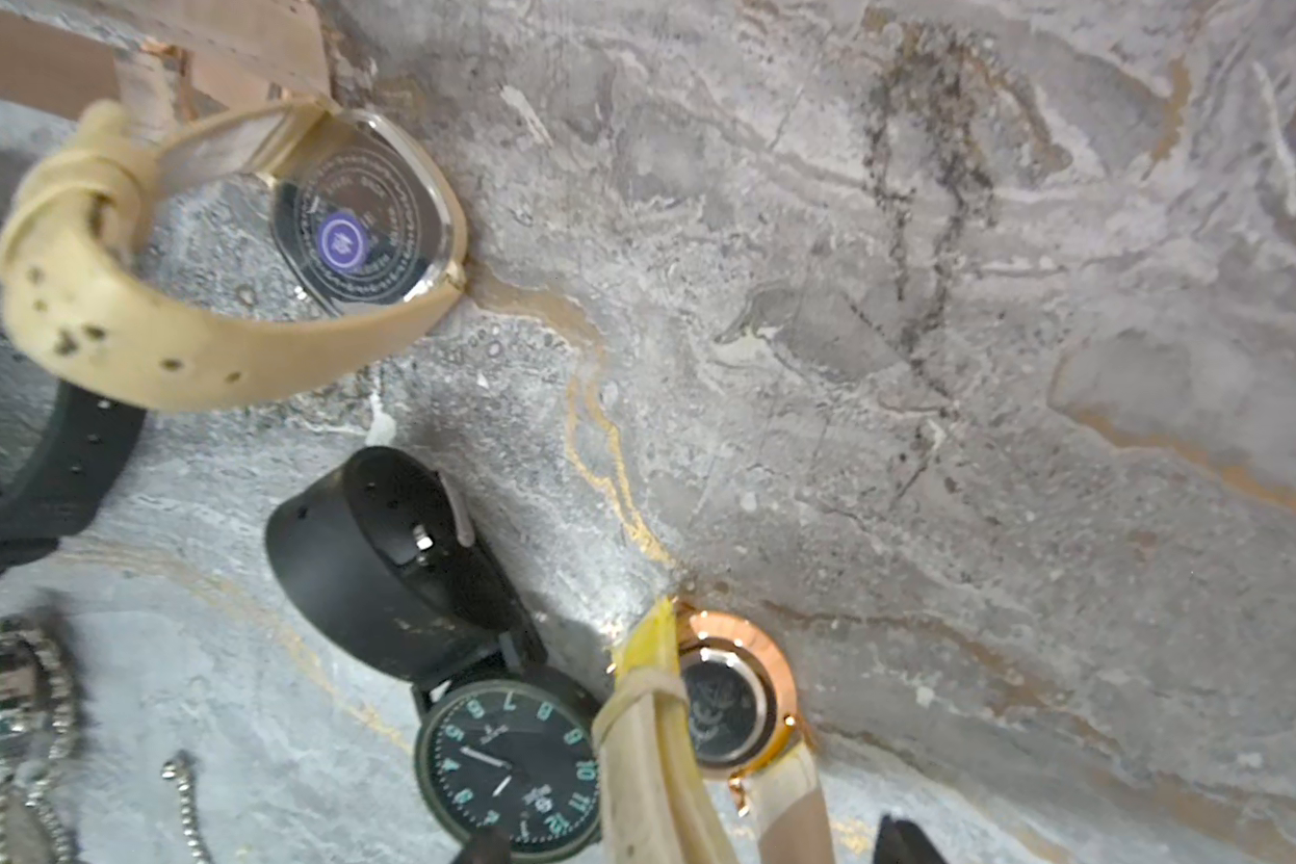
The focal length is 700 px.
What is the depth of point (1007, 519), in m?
0.13
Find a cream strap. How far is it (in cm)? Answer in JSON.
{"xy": [156, 352], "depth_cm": 7.9}
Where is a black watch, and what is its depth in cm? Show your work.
Pixel: (385, 565)
Edge pixels: (327, 475), (578, 849)
Apparent span = √((578 - 327)² + (849 - 475)²) = 450 px
True span ≈ 8.5 cm
Depth = focal length × true span / apparent span = 700 × 8.5 / 450 = 13.2 cm
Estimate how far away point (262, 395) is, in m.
0.09
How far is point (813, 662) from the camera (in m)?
0.14
